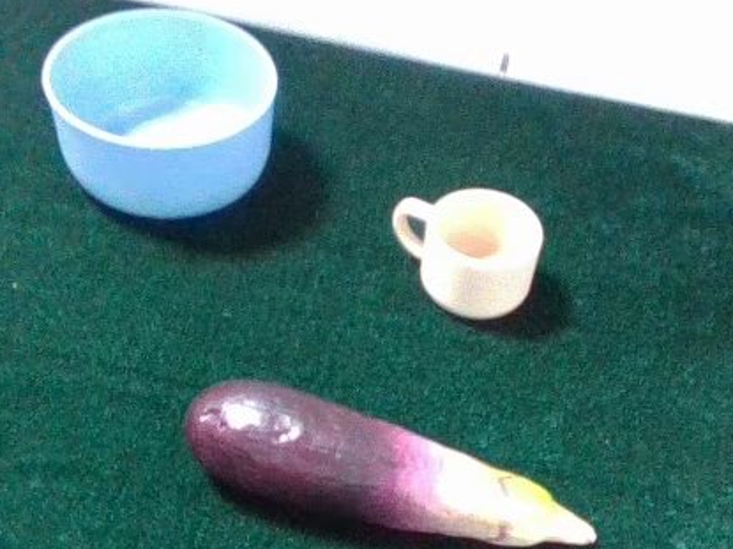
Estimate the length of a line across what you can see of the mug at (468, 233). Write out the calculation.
True span ≈ 6.3 cm
Opposite edges: (468, 189), (468, 316)
Span in the image = 316 - 189 = 127 px
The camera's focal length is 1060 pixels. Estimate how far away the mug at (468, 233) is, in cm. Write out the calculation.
Distance = focal length * true span / span in the image = 1060 * 6.3 / 127 = 52.6 cm
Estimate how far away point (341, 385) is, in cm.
49.4
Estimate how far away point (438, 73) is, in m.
0.67
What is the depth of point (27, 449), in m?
0.46
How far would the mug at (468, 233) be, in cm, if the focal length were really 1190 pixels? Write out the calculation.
Distance = focal length * true span / span in the image = 1190 * 6.3 / 127 = 59.0 cm
